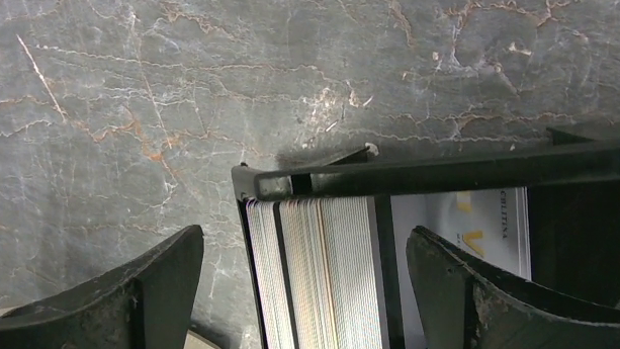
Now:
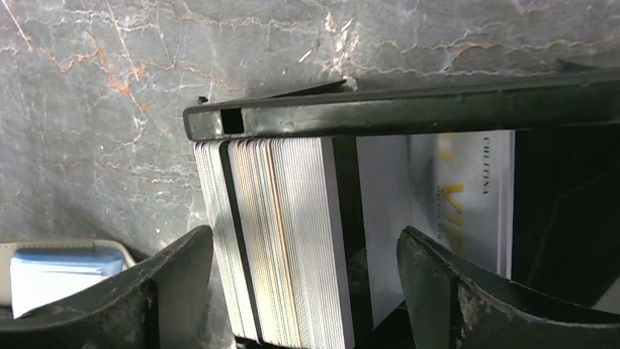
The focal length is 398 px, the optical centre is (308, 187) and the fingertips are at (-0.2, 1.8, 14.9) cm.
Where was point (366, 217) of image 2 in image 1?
[399, 264]
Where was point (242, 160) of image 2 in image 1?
[293, 217]
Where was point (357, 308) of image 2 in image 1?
out of view
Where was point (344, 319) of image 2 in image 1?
out of view
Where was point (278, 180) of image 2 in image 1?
[326, 234]
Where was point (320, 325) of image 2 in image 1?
out of view
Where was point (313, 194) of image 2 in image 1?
[358, 245]
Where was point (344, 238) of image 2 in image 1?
[384, 283]
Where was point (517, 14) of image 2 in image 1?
[511, 93]
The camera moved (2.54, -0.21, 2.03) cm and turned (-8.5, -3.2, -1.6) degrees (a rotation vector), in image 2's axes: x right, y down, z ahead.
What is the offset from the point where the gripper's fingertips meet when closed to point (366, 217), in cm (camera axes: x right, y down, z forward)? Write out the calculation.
In image 1: (399, 264)
Lens distortion: small
Without the rotation = (399, 264) rotated by (8.5, 3.2, 1.6) degrees = (420, 207)
Shift in x = 420 - 366 = 54 px
Pixels from centre = 420 - 308 = 112 px
Depth = (focal length * move right - pixels from centre * move ahead) / shift = (398 * 2.54 - 112 * 2.03) / 54 = (1010.92 - 227.36) / 54 = 783.56 / 54 = 14.5 cm
Right of the camera = (x - centre x) * depth / focal length = (366 - 308) * 14.5 / 398 = 2.1 cm
Down from the camera = (y - centre y) * depth / focal length = (217 - 187) * 14.5 / 398 = 1.1 cm
Offset = (right, down, depth) - fingertips = (2.1, 1.1, 14.5) - (-0.2, 1.8, 14.9) = (2.3, -0.7, -0.4) cm
Between the fingers? maybe
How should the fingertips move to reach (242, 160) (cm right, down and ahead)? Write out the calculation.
In image 1: (293, 217)
Lens distortion: small
Without the rotation = (293, 217) rotated by (8.5, 3.2, 1.6) degrees = (315, 158)
Shift in x = 315 - 242 = 73 px
Pixels from centre = 315 - 308 = 7 px
Depth = (focal length * move right - pixels from centre * move ahead) / shift = (398 * 2.54 - 7 * 2.03) / 73 = (1010.92 - 14.21) / 73 = 996.71 / 73 = 13.7 cm
Right of the camera = (x - centre x) * depth / focal length = (242 - 308) * 13.7 / 398 = -2.3 cm
Down from the camera = (y - centre y) * depth / focal length = (160 - 187) * 13.7 / 398 = -0.9 cm
Offset = (right, down, depth) - fingertips = (-2.3, -0.9, 13.7) - (-0.2, 1.8, 14.9) = (-2.1, -2.7, -1.2) cm
Between the fingers? no
